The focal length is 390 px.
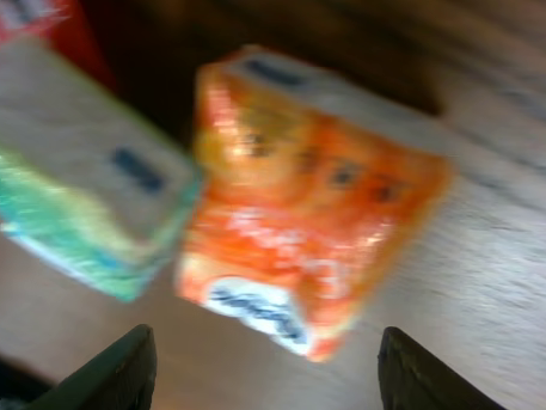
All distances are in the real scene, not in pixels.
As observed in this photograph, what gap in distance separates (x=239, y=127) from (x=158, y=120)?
0.05 m

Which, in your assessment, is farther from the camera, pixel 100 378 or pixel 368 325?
pixel 368 325

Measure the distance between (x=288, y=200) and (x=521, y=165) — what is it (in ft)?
0.19

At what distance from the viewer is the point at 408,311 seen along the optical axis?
5.18 inches

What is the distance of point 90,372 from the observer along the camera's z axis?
0.07 m

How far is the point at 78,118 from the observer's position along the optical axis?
8.2cm

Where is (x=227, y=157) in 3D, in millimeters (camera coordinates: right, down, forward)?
(-9, -10, 78)

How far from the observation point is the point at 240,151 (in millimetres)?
75

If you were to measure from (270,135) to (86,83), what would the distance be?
0.05 m

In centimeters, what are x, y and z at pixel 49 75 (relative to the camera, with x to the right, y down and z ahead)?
(-5.0, -2.9, 8.4)

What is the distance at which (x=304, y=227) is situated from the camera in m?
0.08

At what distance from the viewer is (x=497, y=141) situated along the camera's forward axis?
0.09 meters

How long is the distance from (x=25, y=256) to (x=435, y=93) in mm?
201

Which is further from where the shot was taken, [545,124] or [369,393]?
[369,393]

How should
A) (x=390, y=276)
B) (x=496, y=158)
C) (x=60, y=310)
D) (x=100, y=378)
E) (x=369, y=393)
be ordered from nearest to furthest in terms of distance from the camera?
(x=100, y=378) < (x=496, y=158) < (x=390, y=276) < (x=369, y=393) < (x=60, y=310)

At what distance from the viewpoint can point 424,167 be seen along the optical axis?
7.1 centimetres

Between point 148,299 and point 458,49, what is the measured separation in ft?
0.52

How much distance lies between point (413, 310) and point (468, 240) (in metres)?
0.03

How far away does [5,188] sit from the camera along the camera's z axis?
83 mm

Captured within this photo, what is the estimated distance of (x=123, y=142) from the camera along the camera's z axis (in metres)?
0.08

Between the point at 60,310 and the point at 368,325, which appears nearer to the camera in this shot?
the point at 368,325

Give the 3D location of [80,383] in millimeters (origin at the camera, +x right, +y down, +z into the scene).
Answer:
(-32, 30, 64)

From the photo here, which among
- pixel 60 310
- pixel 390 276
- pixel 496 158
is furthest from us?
pixel 60 310
